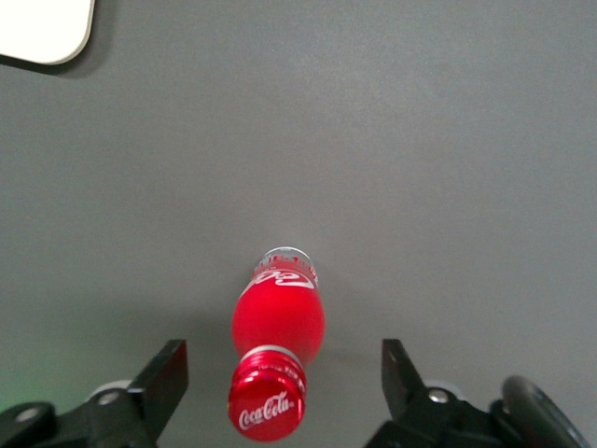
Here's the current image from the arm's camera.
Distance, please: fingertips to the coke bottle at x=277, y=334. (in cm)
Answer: about 0.7 centimeters
